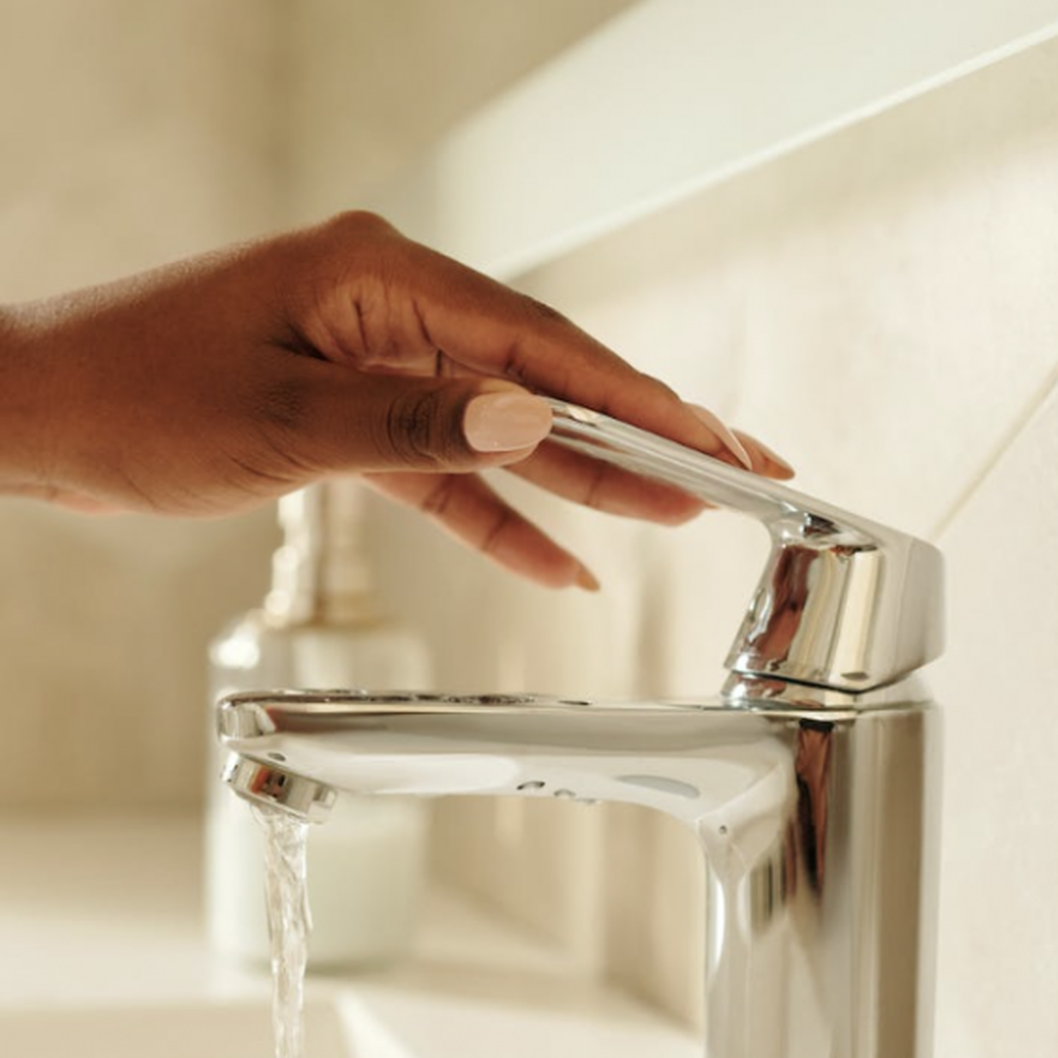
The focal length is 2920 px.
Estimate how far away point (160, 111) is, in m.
1.191
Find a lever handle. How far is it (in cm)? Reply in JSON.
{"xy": [810, 568], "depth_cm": 57.2}
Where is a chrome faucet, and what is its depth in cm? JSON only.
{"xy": [760, 831], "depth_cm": 58.3}
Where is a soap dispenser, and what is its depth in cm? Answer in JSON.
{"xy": [318, 656], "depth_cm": 87.0}
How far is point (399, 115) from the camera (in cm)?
102.8
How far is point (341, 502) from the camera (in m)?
0.868
